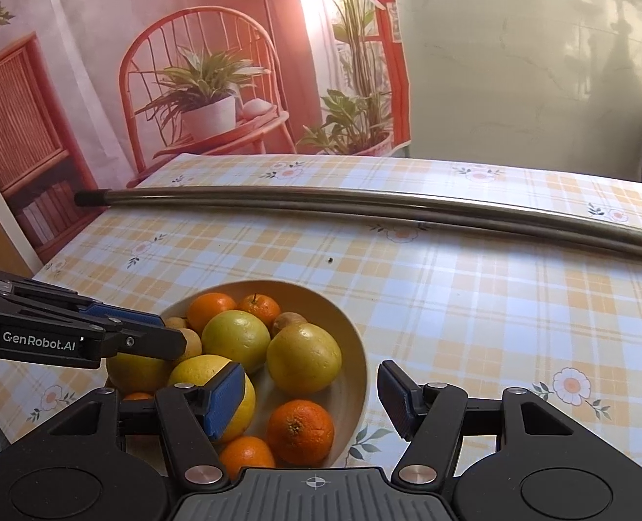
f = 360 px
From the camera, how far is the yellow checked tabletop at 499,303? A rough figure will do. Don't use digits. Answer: Twenty-seven centimetres.
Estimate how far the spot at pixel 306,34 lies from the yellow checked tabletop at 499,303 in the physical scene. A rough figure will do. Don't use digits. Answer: Ninety centimetres.
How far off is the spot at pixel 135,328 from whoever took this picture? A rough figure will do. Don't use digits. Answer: Seventeen centimetres.
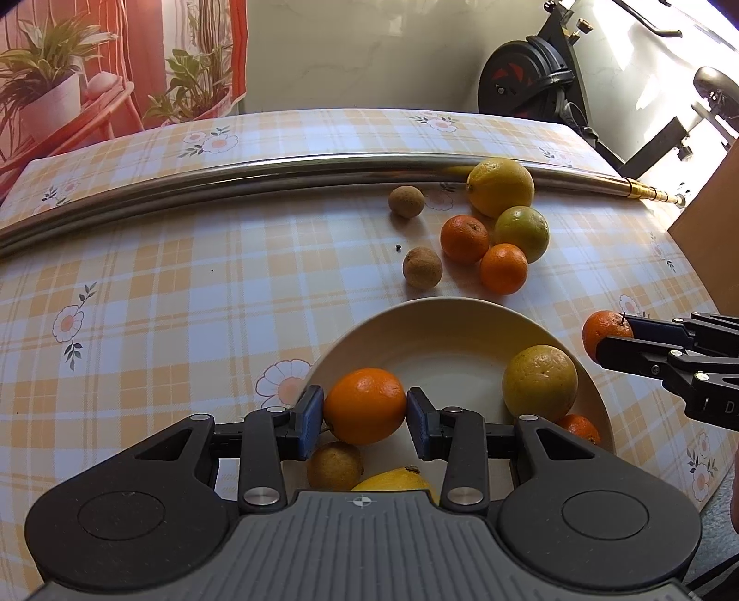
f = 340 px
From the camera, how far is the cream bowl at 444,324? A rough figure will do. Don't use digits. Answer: Twenty-one centimetres.
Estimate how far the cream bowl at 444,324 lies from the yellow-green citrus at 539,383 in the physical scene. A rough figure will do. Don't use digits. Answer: Seven centimetres.
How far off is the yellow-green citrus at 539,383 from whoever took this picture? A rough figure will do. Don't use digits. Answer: Sixteen centimetres.
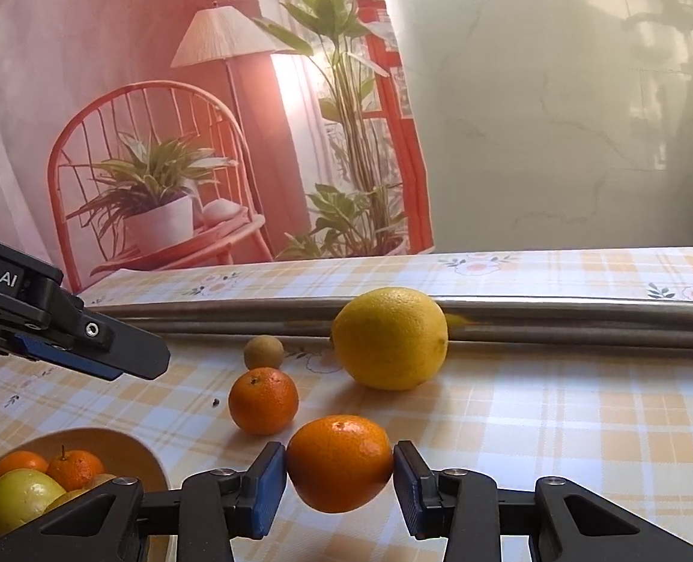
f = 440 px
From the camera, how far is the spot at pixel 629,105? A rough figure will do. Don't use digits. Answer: One hundred three centimetres.
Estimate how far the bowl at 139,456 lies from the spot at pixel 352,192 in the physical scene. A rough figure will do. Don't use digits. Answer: Ninety-five centimetres.
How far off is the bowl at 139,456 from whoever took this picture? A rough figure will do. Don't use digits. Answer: Nineteen centimetres.
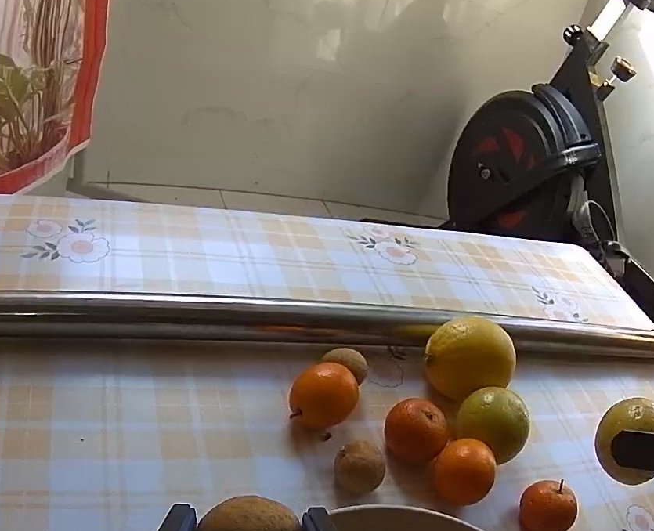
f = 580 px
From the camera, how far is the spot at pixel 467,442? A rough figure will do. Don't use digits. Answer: Thirty-one centimetres.
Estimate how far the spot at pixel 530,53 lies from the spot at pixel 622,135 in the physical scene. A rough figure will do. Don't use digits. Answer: Forty centimetres.
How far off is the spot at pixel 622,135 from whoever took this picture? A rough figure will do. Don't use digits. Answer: One hundred thirty-six centimetres.
